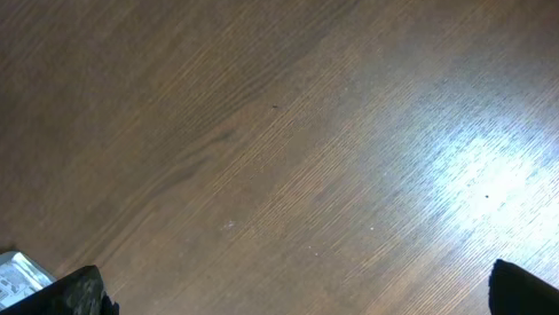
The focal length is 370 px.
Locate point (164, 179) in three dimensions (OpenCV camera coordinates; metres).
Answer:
(-0.105, 0.020, 0.342)

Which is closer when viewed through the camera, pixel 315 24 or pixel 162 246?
pixel 315 24

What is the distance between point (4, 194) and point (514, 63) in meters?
0.484

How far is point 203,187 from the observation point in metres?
0.346

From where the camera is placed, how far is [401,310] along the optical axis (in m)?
0.379

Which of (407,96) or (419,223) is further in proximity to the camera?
(419,223)

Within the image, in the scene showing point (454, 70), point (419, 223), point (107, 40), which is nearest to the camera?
point (107, 40)

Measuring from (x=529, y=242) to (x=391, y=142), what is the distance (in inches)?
7.15

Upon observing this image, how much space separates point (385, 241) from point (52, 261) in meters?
0.318

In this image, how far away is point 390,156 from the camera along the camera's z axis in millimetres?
350

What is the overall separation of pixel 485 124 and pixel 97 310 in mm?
360

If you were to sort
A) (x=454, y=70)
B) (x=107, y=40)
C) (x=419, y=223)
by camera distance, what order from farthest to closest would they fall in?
(x=419, y=223) → (x=454, y=70) → (x=107, y=40)

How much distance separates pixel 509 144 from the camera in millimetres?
354

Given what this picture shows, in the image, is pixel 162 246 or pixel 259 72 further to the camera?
pixel 162 246

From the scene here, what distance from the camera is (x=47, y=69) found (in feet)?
1.049

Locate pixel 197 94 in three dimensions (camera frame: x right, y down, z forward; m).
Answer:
(-0.073, -0.056, 0.330)

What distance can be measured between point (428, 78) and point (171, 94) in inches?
9.23

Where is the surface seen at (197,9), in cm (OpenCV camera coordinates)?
(-7.1, -12.7, 31.8)

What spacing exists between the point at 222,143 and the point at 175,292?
0.503 feet

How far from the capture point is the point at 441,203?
36.1cm

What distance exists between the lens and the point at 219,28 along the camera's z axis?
0.322 m

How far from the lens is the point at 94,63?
321 mm

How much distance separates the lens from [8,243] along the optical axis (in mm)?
345
